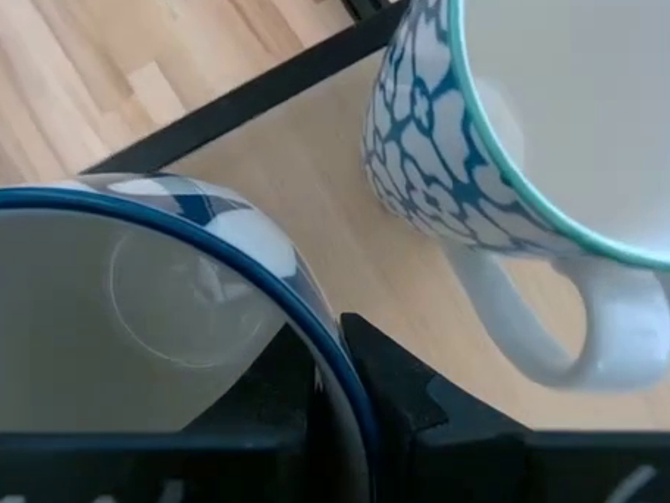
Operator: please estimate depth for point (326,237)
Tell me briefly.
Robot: Estimated at 181 millimetres.
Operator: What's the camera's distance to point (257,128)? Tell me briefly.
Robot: 179 millimetres, roughly.
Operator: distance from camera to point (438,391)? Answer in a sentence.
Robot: It's about 70 millimetres away.
